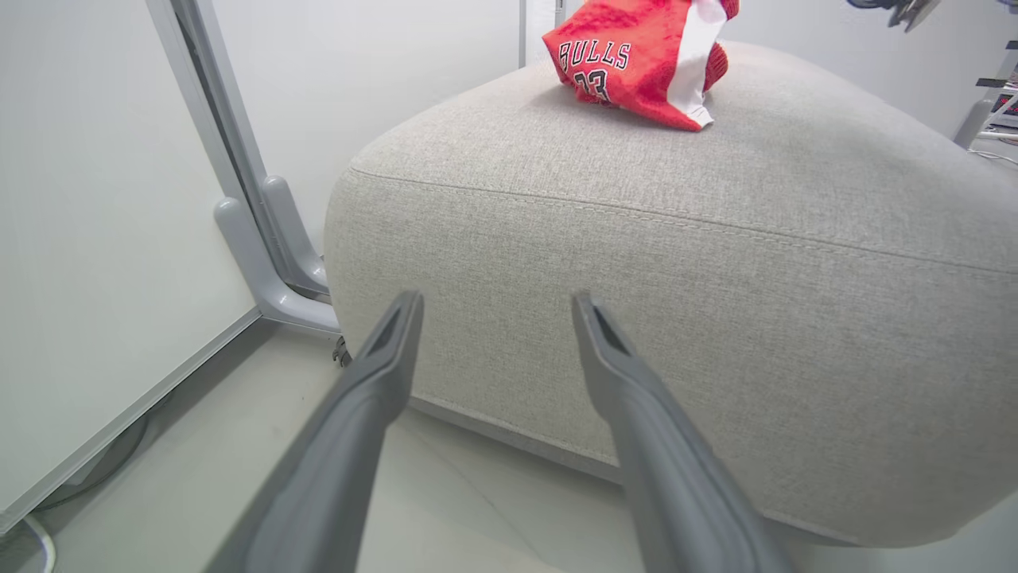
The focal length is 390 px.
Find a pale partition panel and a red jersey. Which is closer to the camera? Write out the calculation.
Pale partition panel: at (79, 239), depth: about 35.7 cm
Red jersey: at (635, 60), depth: about 28.0 cm
Comparison: 28.0 < 35.7
Answer: red jersey
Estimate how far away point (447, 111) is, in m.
0.373
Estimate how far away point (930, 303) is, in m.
0.188
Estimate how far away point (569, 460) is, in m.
0.369
